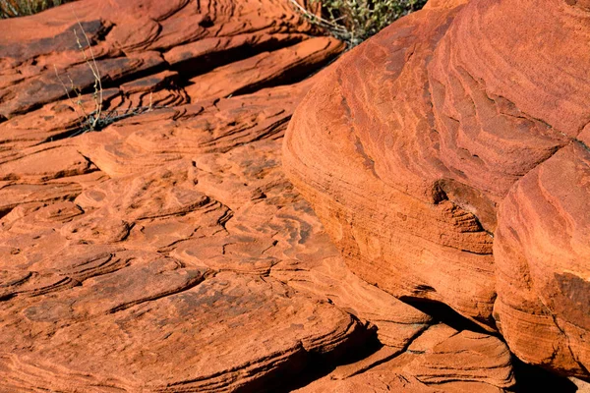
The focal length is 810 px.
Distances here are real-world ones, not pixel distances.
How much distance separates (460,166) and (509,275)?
0.56m

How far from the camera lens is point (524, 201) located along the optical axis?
3.22 meters

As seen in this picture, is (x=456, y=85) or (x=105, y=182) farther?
(x=105, y=182)

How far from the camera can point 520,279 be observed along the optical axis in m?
3.22

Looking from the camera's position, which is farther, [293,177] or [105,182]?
[105,182]

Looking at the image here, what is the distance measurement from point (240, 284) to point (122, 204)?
1316mm

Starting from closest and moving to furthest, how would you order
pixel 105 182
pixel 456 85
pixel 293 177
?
pixel 456 85 → pixel 293 177 → pixel 105 182

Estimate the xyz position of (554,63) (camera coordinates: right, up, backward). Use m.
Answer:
(1.09, 0.56, -3.40)

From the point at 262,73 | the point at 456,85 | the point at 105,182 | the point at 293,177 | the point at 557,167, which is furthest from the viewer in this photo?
the point at 262,73

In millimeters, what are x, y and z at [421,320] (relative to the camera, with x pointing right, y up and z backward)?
(639, -629, -4082)

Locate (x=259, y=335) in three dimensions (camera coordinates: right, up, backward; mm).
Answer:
(-171, -662, -3838)

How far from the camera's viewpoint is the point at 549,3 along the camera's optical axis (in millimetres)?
3500

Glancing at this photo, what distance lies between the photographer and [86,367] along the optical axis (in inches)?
141

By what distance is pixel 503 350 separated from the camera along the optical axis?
3.92 m

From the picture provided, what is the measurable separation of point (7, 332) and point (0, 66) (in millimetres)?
3934

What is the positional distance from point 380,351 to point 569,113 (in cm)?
152

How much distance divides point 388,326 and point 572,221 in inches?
53.1

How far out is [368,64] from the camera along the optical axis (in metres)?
4.43

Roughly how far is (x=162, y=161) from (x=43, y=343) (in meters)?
2.32

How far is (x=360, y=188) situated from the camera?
397 centimetres

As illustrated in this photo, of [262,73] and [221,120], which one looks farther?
[262,73]

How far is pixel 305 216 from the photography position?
4902 mm

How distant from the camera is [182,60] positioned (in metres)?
7.54
